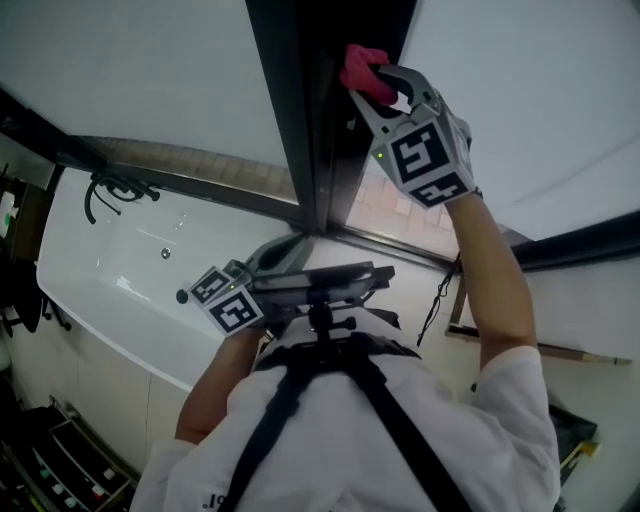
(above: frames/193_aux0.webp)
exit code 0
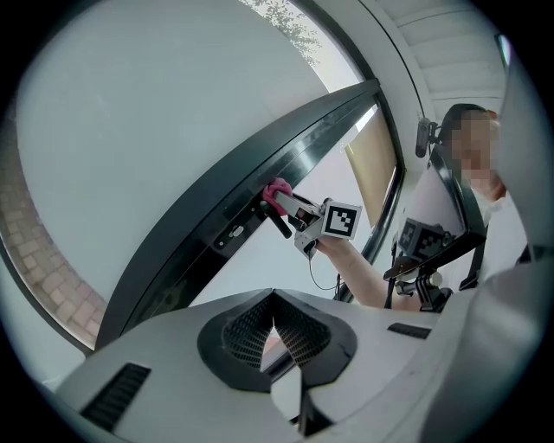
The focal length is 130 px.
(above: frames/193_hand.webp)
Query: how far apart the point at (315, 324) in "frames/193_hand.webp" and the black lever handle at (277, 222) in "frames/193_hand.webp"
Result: about 11.1 in
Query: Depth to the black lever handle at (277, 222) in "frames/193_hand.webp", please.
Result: about 13.1 in
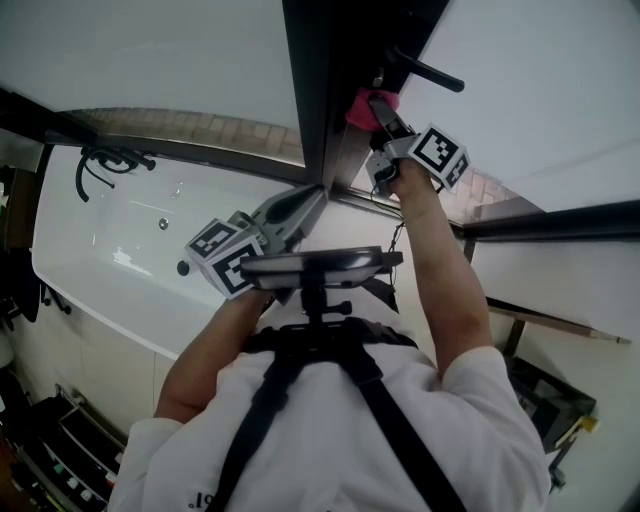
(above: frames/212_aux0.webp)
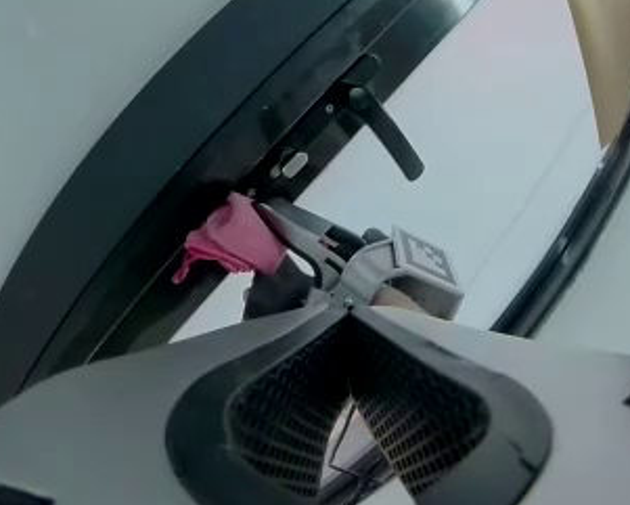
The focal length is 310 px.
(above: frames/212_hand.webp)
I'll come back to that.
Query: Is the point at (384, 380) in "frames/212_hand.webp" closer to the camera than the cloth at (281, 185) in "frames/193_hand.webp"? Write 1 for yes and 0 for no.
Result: 1
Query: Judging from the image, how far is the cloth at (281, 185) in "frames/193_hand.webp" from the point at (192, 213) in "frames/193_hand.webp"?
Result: about 8.4 in
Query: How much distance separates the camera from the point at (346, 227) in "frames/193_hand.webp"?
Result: about 8.8 in
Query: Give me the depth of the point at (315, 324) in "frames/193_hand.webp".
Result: about 2.2 in
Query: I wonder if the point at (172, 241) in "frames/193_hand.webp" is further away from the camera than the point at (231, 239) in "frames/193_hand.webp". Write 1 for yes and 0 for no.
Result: 0
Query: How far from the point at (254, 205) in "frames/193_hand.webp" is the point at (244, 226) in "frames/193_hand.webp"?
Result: about 2.3 in
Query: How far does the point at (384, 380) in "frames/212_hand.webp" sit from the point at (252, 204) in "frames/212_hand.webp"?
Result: about 9.4 in
